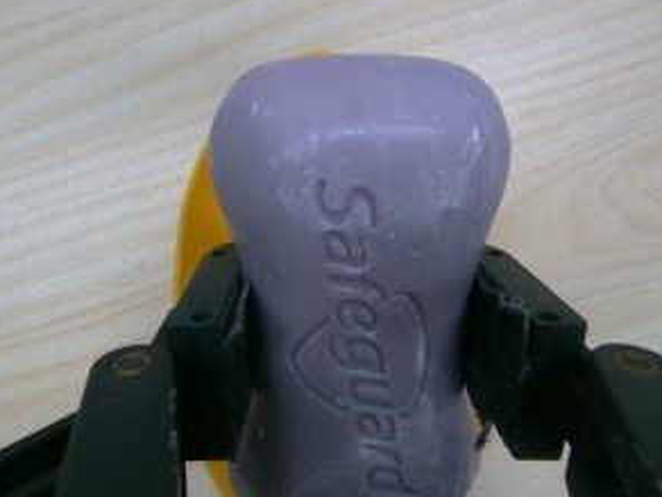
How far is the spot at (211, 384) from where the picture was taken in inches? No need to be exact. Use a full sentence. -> The camera is separated from the spot at (211, 384) by 3 in.
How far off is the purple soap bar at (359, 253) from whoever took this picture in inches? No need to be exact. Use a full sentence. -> Seen from the camera, the purple soap bar at (359, 253) lies at a depth of 3 in.
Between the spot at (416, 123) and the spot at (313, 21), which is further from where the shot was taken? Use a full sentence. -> Comparing the spot at (313, 21) with the spot at (416, 123), the object at greater depth is the spot at (313, 21).
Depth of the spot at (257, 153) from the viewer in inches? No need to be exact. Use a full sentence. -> The depth at the spot at (257, 153) is 3 in.
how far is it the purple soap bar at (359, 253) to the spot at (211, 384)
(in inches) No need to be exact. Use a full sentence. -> The estimated distance from the spot at (211, 384) to the purple soap bar at (359, 253) is 1 in.
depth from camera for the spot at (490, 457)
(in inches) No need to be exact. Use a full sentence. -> The spot at (490, 457) lies at roughly 7 in from the camera.
